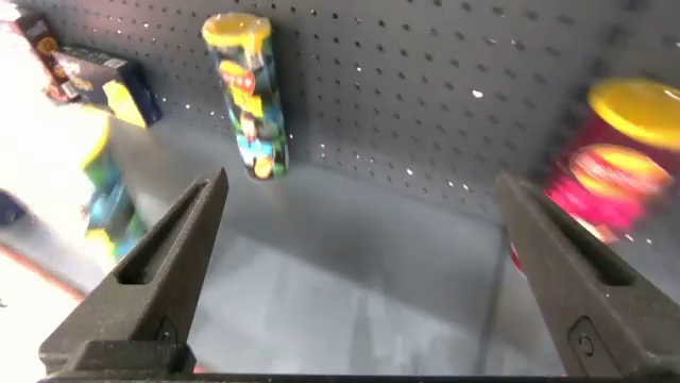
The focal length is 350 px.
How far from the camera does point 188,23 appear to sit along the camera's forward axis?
1.475 feet

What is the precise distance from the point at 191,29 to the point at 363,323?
0.424 metres

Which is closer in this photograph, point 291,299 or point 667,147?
point 667,147

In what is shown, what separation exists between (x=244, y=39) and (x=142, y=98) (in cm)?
31.1

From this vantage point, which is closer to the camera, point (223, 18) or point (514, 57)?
point (514, 57)

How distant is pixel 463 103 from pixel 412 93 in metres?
0.055

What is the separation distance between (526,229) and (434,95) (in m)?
0.298

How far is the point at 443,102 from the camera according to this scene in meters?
0.375

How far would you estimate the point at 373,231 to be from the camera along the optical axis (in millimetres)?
450

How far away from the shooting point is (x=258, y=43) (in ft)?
1.223

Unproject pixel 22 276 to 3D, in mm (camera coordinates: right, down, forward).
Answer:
(-383, 104, 418)

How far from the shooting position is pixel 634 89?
286mm

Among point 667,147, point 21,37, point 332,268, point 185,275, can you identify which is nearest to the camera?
point 185,275

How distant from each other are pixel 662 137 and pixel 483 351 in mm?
239

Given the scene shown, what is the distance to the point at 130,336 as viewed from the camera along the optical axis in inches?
2.47

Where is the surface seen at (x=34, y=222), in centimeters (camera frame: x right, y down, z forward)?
(-42.7, 4.5, 48.3)

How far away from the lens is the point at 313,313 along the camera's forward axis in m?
0.381

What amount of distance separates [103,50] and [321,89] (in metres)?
0.413

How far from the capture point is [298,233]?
1.490 ft

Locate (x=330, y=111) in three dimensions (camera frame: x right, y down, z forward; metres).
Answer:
(-0.010, -0.103, 0.450)

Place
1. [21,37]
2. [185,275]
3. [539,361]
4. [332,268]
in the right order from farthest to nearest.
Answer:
[21,37], [332,268], [539,361], [185,275]

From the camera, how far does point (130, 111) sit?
58.7 cm
